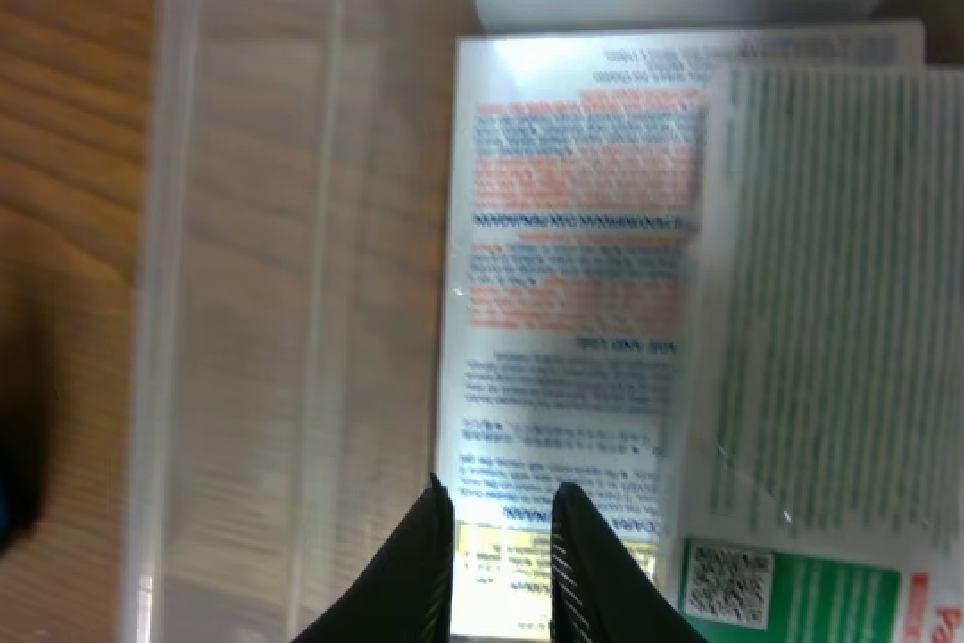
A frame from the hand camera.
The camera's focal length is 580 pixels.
Report the distance the container @ (282, 447) lies ahead of the fingertips along the gripper's heading. Use a full sentence.
Answer:
The forward distance from the fingertips along the gripper's axis to the container @ (282, 447) is 0.070 m.
How far to the left or right of where the gripper is pointing is the container @ (282, 447)? Use a full sentence.
Answer:
In the left-right direction, the container @ (282, 447) is displaced from the claw by 0.066 m to the left.
